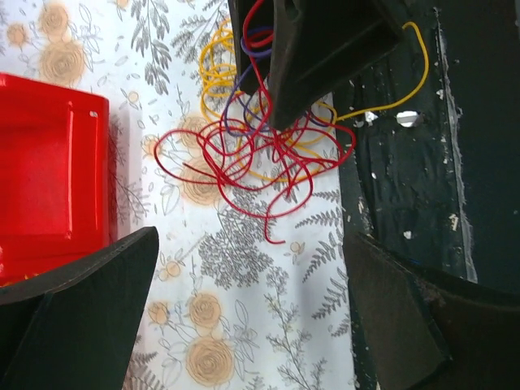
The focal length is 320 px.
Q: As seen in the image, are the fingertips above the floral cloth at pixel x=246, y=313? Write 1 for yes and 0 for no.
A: 1
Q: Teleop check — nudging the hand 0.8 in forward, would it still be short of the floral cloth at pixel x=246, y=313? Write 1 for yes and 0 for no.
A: 0
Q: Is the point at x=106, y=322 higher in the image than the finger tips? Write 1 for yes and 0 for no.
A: 0
